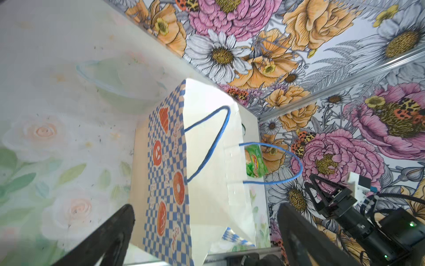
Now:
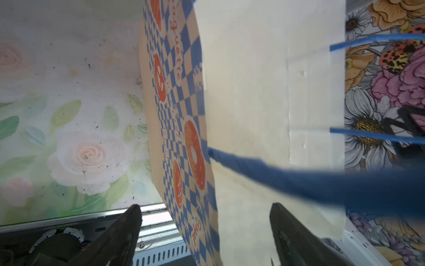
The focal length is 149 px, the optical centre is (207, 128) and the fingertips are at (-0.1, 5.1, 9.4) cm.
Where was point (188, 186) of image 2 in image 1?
[172, 210]
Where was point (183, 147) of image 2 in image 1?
[170, 188]
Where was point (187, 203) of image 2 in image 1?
[170, 223]
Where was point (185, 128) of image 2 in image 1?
[174, 176]
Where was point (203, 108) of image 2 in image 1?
[186, 164]
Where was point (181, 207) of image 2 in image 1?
[163, 232]
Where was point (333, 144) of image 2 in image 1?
[244, 190]
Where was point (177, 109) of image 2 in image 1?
[170, 168]
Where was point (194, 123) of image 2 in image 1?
[180, 171]
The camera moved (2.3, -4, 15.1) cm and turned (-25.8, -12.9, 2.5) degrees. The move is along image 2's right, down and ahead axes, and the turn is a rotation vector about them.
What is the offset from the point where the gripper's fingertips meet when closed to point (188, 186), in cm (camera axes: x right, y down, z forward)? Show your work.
In image 1: (172, 210)
Lens distortion: small, but non-square pixels can throw off triangulation
Depth ≈ 13.4 cm
Right of the camera ≈ -1.7 cm
Down from the camera ≈ 4.9 cm
Offset = (right, down, depth) - fingertips = (-1.7, 4.9, 13.4) - (-0.1, 5.1, 9.4) = (-1.6, -0.2, 4.0) cm
Would the fingertips close on that exact spot? no
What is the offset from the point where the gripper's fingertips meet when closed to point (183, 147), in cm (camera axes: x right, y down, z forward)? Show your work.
In image 1: (170, 188)
Lens distortion: small, but non-square pixels can throw off triangulation
Depth ≈ 13.4 cm
Right of the camera = (x - centre x) × depth / focal length = (183 - 207) × 13.4 / 149 = -2.2 cm
Down from the camera = (y - centre y) × depth / focal length = (147 - 128) × 13.4 / 149 = 1.7 cm
Offset = (right, down, depth) - fingertips = (-2.2, 1.7, 13.4) - (-0.1, 5.1, 9.4) = (-2.1, -3.4, 4.0) cm
Would the fingertips close on that exact spot? no
